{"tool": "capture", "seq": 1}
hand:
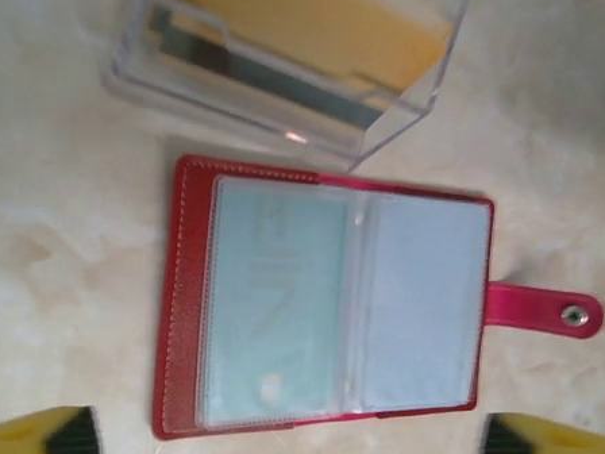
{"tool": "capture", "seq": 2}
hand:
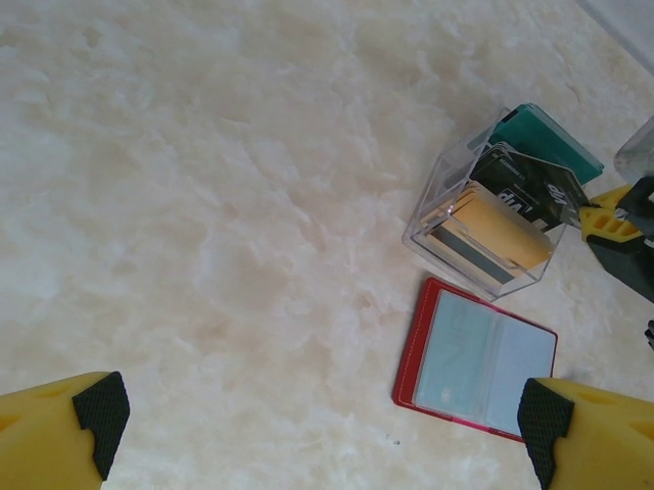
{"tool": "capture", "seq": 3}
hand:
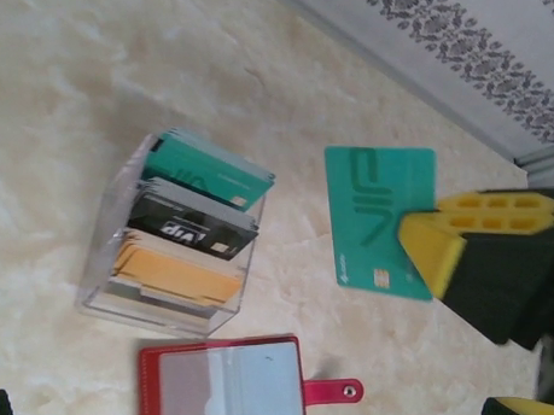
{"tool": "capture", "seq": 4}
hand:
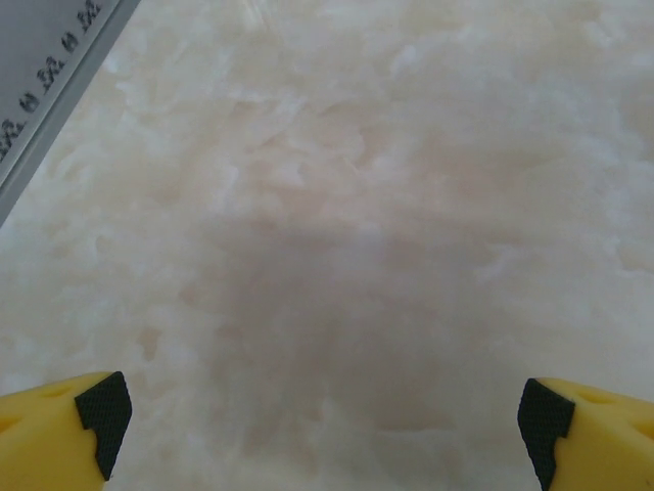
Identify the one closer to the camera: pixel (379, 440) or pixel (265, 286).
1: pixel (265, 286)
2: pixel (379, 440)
2
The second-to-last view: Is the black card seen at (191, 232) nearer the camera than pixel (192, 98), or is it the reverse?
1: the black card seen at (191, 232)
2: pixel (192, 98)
1
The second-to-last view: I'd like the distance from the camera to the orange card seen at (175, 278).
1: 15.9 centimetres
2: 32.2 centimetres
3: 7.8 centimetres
2
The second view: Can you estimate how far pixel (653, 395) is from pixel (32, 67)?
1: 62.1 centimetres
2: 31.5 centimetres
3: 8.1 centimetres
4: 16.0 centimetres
1
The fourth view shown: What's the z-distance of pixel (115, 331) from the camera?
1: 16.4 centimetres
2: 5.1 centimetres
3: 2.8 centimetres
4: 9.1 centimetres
1
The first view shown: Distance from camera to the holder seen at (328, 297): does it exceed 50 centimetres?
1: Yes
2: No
2
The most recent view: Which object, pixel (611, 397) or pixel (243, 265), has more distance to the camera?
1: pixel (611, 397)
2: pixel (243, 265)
2
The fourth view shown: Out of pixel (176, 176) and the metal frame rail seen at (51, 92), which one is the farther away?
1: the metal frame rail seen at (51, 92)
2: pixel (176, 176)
1
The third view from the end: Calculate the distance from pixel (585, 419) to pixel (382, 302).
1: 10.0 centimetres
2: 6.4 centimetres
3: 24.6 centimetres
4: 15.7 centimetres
3
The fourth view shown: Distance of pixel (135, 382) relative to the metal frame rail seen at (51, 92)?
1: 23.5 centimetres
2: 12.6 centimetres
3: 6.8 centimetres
1
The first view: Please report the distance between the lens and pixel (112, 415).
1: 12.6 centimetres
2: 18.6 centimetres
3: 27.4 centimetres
2
